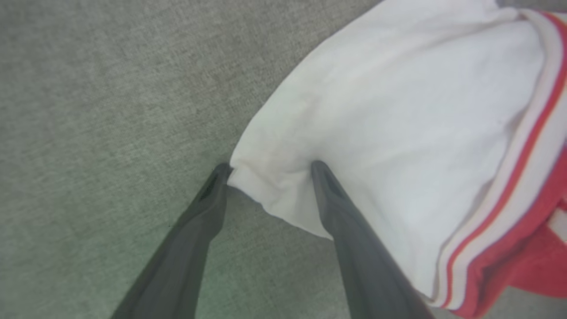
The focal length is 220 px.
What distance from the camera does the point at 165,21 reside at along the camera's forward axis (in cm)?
7.8

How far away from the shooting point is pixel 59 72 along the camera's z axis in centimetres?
7.4

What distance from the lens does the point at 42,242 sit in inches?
3.33

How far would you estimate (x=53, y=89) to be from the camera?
0.247 ft

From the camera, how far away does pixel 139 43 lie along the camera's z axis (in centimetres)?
7.8

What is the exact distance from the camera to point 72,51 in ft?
0.242

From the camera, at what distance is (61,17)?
7.0cm

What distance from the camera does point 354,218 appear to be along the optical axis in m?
0.073
